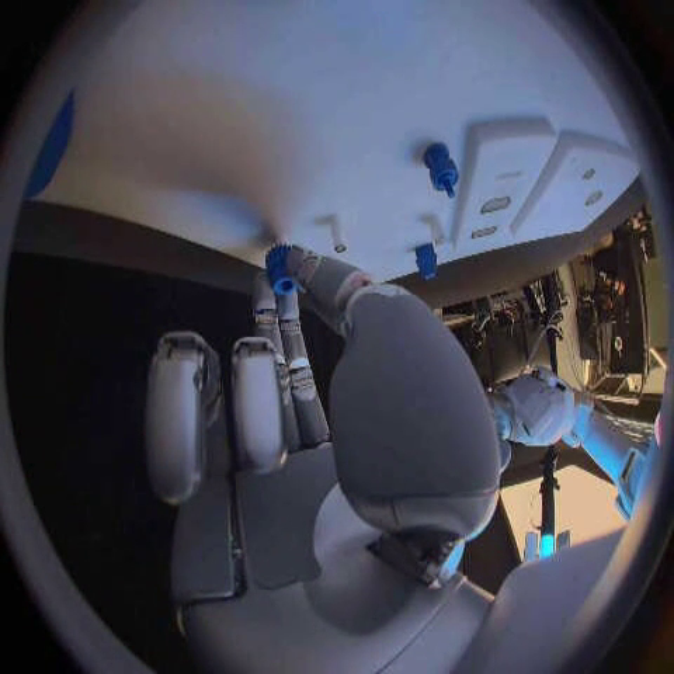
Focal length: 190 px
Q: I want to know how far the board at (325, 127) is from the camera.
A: About 5.7cm.
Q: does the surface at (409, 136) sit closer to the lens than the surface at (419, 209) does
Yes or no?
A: Yes.
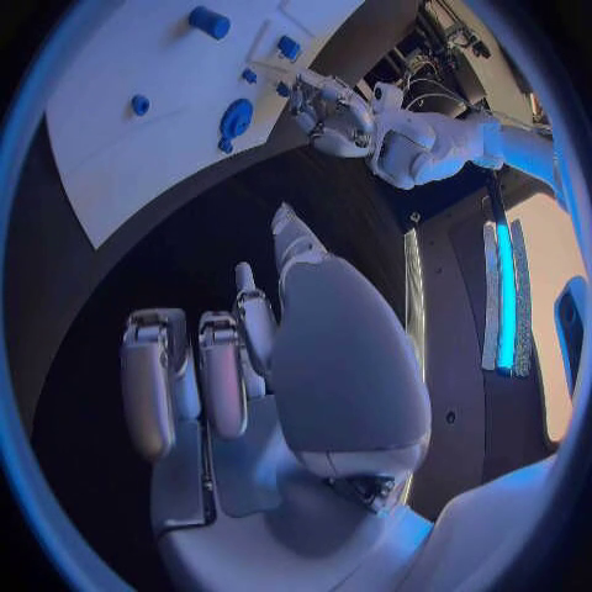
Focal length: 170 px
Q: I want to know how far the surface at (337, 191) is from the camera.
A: About 130.1cm.
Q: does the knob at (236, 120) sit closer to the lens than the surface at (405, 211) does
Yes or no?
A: Yes.
